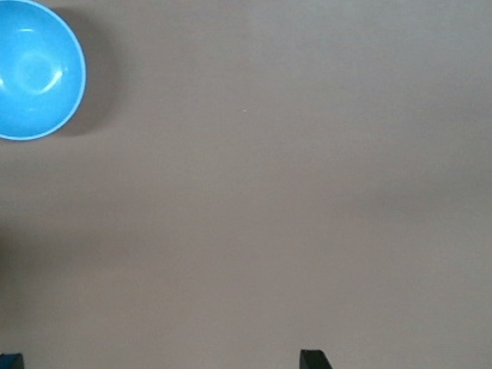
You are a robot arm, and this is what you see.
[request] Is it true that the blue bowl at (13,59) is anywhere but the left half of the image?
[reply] no
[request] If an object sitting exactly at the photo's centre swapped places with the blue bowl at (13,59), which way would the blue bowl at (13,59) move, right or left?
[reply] right
